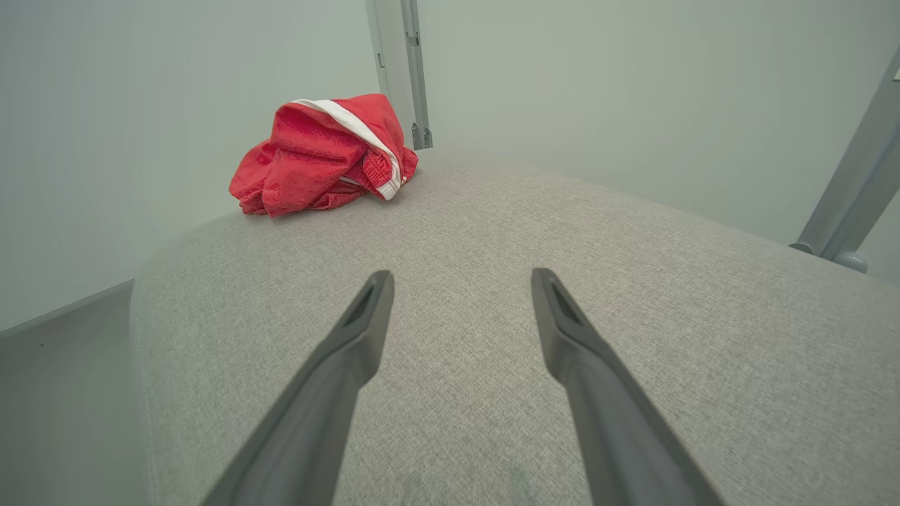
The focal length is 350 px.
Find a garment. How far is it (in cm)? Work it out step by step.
Location: (332, 155)
Edges: (313, 100), (328, 208)
Apparent size = sqrt((328 - 313)**2 + (208 - 100)**2) = 109 px
True size ~ 11.6 cm
Depth = focal length * true size / apparent size = 350 * 11.6 / 109 = 37.2 cm
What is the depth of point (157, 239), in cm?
81.9
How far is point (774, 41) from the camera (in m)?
0.441
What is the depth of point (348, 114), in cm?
36.9
